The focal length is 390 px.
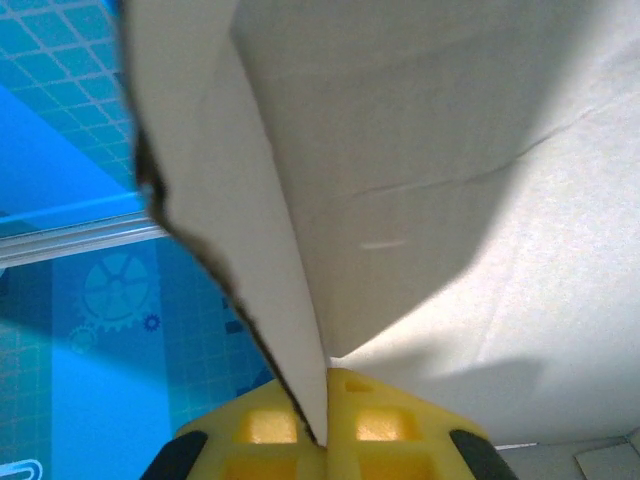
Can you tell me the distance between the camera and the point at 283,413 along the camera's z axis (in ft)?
0.236

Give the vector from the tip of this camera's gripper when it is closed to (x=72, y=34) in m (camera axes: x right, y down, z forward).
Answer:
(-0.225, -0.223, 0.255)

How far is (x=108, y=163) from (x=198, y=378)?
1.171 ft

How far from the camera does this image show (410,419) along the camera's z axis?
6.8cm

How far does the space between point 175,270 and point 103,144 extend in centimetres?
25.9

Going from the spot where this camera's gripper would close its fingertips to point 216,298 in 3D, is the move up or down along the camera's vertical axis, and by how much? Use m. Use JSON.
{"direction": "down", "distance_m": 0.059}

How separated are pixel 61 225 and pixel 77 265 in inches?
2.96

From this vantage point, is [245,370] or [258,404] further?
[245,370]

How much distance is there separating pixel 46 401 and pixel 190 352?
24.4cm

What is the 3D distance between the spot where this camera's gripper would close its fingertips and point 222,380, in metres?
0.593

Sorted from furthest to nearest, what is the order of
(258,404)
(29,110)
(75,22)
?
(29,110) > (75,22) > (258,404)

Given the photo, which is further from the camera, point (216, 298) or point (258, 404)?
point (216, 298)

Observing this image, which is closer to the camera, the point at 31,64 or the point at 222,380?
the point at 31,64

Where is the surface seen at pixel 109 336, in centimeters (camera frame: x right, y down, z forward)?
(-36.0, 15.7, 65.9)

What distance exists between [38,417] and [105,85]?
0.546 metres

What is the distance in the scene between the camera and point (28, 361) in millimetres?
650

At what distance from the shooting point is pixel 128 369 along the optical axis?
642mm

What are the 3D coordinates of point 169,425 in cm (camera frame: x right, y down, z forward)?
(-24.1, 28.7, 61.5)

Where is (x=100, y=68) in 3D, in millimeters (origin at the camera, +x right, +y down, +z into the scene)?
(-221, -176, 388)

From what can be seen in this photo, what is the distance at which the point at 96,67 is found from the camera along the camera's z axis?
1.265ft

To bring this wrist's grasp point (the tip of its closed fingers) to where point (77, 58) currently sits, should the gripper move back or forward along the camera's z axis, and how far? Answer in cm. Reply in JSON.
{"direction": "forward", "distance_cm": 28.0}

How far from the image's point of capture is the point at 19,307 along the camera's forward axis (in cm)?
67.7

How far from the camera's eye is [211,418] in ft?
0.223

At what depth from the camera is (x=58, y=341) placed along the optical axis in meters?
0.659

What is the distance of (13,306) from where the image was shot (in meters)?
0.678

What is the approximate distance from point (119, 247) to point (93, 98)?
346mm

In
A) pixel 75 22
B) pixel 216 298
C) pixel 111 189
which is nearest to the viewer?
pixel 75 22
